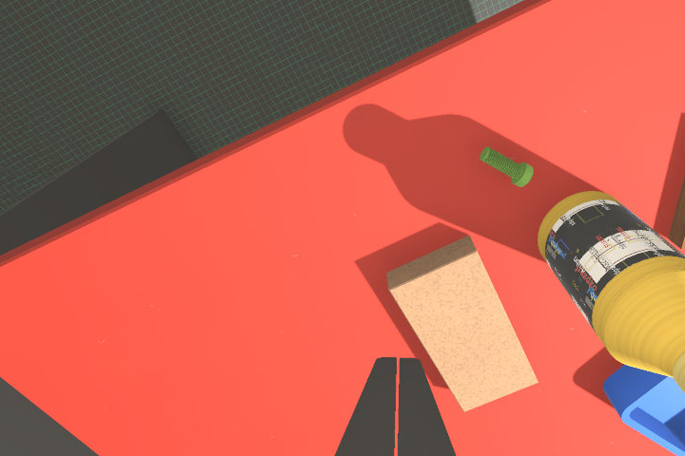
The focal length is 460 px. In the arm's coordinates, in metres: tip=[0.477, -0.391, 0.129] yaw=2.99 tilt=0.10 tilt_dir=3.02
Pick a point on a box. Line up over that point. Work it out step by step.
Box: at (461, 324)
Where the gripper would land: (375, 169)
Error right in the picture: about 0.062 m
Error up in the picture: about -0.113 m
Picture right, in the arm's axes = (cos(yaw), sin(yaw)) = (cos(2.99), sin(2.99)) = (-0.989, 0.151)
Picture up, in the arm's axes = (-sin(yaw), cos(yaw)) = (-0.151, -0.989)
Move = error right * picture right + error up * picture up = 0.062 * (-0.989, 0.151) + (-0.113) * (-0.151, -0.989) = (-0.044, 0.121) m
Target = tip + move = (0.477, -0.391) + (-0.044, 0.121) = (0.433, -0.270) m
Distance to move = sqrt((-0.044)^2 + 0.121^2) = 0.129 m
Lined up already (within 0.02 m)? 0.129 >= 0.02, so no
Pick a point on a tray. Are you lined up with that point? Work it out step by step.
Tray: at (683, 418)
Where the gripper would land: (375, 169)
Error right in the picture: about 0.293 m
Error up in the picture: about -0.258 m
Picture right, in the arm's axes = (cos(yaw), sin(yaw)) = (cos(2.99), sin(2.99)) = (-0.989, 0.151)
Picture up, in the arm's axes = (-sin(yaw), cos(yaw)) = (-0.151, -0.989)
Move = error right * picture right + error up * picture up = 0.293 * (-0.989, 0.151) + (-0.258) * (-0.151, -0.989) = (-0.251, 0.299) m
Target = tip + move = (0.477, -0.391) + (-0.251, 0.299) = (0.226, -0.092) m
Distance to move = sqrt((-0.251)^2 + 0.299^2) = 0.390 m
Lined up (within 0.02 m)? 0.390 >= 0.02, so no
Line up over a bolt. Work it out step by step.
Bolt: at (508, 166)
Where the gripper would land: (375, 169)
Error right in the picture: about 0.085 m
Error up in the picture: about 0.005 m
Picture right, in the arm's axes = (cos(yaw), sin(yaw)) = (cos(2.99), sin(2.99)) = (-0.989, 0.151)
Picture up, in the arm's axes = (-sin(yaw), cos(yaw)) = (-0.151, -0.989)
Move = error right * picture right + error up * picture up = 0.085 * (-0.989, 0.151) + 0.005 * (-0.151, -0.989) = (-0.085, 0.008) m
Target = tip + move = (0.477, -0.391) + (-0.085, 0.008) = (0.392, -0.383) m
Distance to move = sqrt((-0.085)^2 + 0.008^2) = 0.085 m
Lined up already (within 0.02 m)? 0.085 >= 0.02, so no
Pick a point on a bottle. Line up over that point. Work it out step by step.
Bottle: at (644, 297)
Where the gripper would land: (375, 169)
Error right in the picture: about 0.130 m
Error up in the picture: about -0.031 m
Picture right, in the arm's axes = (cos(yaw), sin(yaw)) = (cos(2.99), sin(2.99)) = (-0.989, 0.151)
Picture up, in the arm's axes = (-sin(yaw), cos(yaw)) = (-0.151, -0.989)
Move = error right * picture right + error up * picture up = 0.130 * (-0.989, 0.151) + (-0.031) * (-0.151, -0.989) = (-0.124, 0.050) m
Target = tip + move = (0.477, -0.391) + (-0.124, 0.050) = (0.353, -0.341) m
Distance to move = sqrt((-0.124)^2 + 0.050^2) = 0.134 m
Lined up already (within 0.02 m)? 0.134 >= 0.02, so no
